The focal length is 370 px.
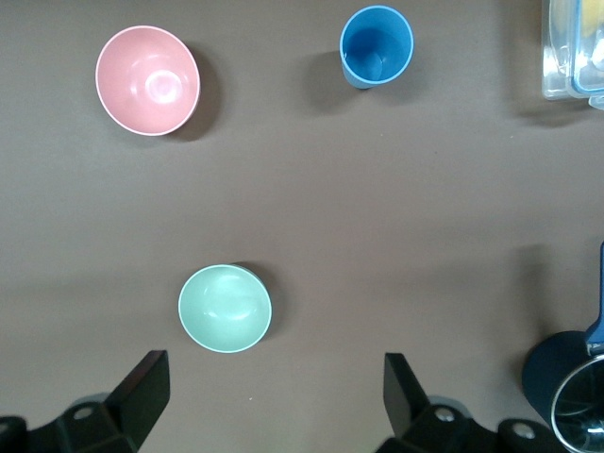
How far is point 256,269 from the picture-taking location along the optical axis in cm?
57.4

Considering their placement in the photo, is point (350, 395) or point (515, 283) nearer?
point (515, 283)

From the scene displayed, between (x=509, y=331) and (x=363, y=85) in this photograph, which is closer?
(x=363, y=85)

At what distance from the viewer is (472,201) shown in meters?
0.55

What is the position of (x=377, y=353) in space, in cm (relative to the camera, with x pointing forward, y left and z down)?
(59.5, -12.0, 20.5)

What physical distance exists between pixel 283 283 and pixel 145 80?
36.0 cm

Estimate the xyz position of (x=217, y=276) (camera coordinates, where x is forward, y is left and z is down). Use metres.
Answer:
(0.566, 0.135, 0.076)

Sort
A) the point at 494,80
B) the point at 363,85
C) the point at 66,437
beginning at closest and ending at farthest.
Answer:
the point at 66,437 → the point at 363,85 → the point at 494,80

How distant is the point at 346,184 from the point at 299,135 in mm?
100

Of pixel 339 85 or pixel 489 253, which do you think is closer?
pixel 339 85

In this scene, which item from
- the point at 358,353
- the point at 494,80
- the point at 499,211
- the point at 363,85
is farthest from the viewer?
the point at 358,353

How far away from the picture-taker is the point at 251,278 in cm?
56.7

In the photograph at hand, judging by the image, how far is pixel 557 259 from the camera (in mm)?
563

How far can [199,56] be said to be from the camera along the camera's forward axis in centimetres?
51.8

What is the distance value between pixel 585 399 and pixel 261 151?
24.44 inches

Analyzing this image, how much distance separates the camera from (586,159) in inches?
21.09

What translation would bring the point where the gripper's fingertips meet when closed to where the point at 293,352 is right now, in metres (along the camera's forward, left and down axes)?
(0.434, 0.008, 0.144)

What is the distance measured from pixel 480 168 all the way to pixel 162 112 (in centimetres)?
47.3

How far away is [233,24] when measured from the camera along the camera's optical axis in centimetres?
51.0

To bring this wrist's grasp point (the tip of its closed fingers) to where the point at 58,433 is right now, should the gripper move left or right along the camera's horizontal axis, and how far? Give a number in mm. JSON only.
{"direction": "left", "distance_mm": 55}

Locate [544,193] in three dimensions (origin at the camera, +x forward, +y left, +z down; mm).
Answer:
(545, -361, -51)

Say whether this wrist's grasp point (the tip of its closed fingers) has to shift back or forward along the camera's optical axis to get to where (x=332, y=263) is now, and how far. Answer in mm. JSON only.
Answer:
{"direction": "forward", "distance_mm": 406}

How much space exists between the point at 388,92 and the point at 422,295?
31.4 cm

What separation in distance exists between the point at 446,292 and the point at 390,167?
8.54 inches

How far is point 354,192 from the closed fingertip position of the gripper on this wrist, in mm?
411

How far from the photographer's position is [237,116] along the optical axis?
0.53 m

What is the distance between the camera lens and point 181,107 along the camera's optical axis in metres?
0.52
